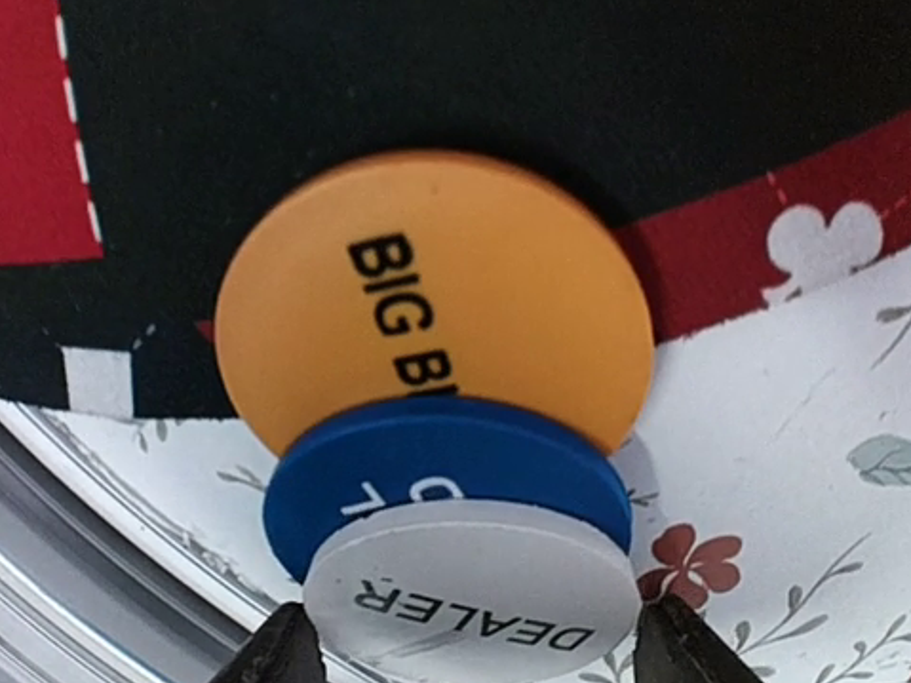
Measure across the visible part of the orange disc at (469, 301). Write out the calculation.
Physical size ≈ 4.5 cm
Endpoints: (219, 303), (643, 300)
Size in pixels = √((643 − 219)² + (303 − 300)²) = 424 px
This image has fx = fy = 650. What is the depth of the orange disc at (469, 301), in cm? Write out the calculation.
Depth = focal length × physical size ÷ size in pixels = 650 × 4.5 ÷ 424 = 6.9 cm
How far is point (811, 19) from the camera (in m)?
0.056
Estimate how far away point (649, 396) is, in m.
0.076
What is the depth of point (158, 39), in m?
0.061
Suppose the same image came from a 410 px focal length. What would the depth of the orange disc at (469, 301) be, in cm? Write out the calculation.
Depth = focal length × physical size ÷ size in pixels = 410 × 4.5 ÷ 424 = 4.4 cm
